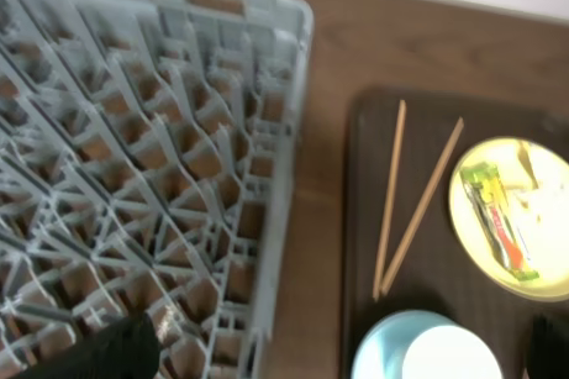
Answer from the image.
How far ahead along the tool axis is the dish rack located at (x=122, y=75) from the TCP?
34.5 cm

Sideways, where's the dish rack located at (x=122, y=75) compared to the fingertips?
22.0 cm left

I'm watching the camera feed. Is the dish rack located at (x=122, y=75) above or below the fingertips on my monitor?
above

